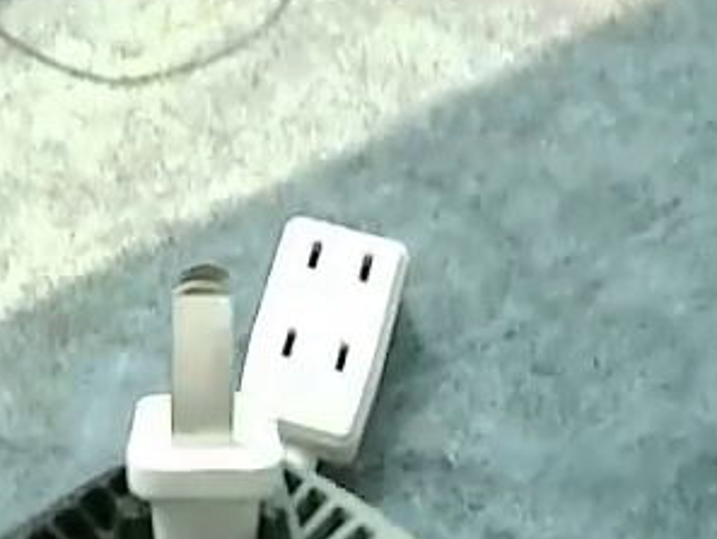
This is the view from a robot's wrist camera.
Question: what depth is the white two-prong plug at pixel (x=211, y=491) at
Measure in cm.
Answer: about 11.6 cm

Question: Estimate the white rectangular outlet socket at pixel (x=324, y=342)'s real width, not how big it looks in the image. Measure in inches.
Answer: about 1.2 in

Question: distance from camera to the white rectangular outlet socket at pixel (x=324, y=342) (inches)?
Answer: about 9.5 in

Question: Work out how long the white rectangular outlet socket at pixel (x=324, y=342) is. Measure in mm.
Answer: about 50 mm

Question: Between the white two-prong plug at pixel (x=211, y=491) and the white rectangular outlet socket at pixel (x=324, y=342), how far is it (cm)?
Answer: about 12.7 cm

